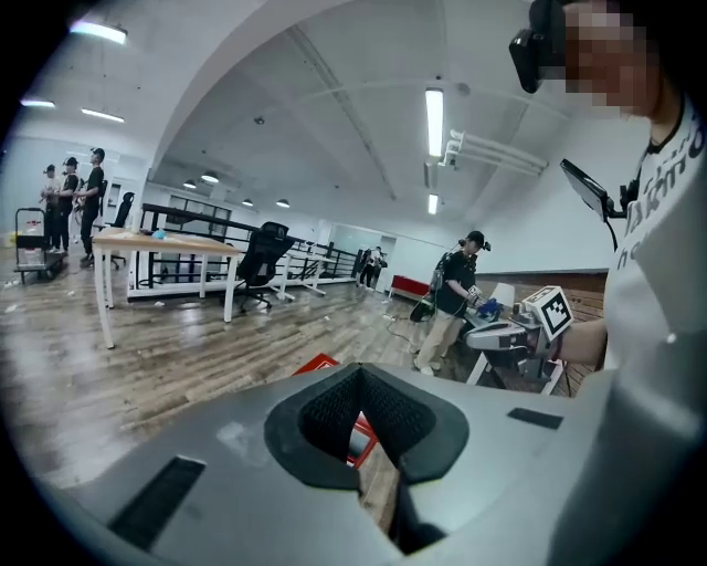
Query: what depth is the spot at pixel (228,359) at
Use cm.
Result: 101.0 cm.
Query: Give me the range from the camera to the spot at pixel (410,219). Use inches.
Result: 217.1 in.
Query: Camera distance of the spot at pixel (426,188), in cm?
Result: 413.8 cm.
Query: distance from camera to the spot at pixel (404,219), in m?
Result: 5.564 m.
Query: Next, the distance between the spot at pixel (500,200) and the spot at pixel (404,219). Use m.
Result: 3.208 m.
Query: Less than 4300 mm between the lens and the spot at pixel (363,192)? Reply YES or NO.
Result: NO.
